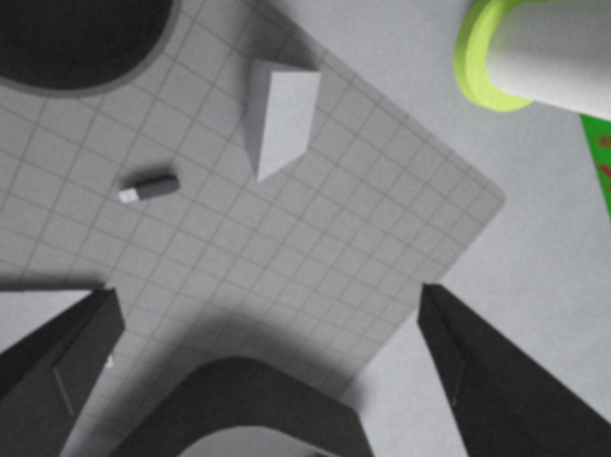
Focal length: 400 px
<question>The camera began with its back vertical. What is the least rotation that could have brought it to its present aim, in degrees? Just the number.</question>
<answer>60</answer>
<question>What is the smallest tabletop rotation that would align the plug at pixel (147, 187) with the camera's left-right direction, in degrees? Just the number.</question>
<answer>10</answer>
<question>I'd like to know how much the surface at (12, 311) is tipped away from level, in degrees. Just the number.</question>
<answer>0</answer>
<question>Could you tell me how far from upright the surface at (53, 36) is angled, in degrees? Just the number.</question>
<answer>90</answer>
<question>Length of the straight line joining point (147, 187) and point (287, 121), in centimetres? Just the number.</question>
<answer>11.7</answer>
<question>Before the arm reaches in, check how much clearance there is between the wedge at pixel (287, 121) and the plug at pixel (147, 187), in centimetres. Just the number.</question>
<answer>5.5</answer>
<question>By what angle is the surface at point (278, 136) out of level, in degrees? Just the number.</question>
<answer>61</answer>
